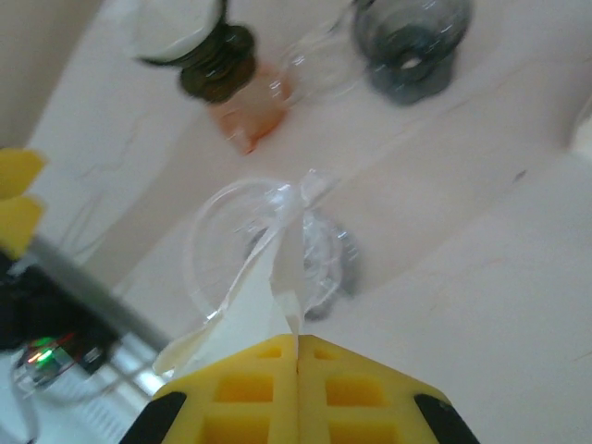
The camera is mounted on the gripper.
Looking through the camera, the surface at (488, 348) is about 33.8 cm away.
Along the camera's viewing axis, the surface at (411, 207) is 38.2 cm out.
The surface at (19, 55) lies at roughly 60.4 cm from the camera.
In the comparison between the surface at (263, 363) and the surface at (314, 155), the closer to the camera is the surface at (263, 363).
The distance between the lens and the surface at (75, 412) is 48.3 cm.
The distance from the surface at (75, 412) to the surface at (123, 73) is 49.1 cm.
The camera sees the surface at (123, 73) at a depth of 55.6 cm.
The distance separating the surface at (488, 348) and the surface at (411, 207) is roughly 15.3 cm.
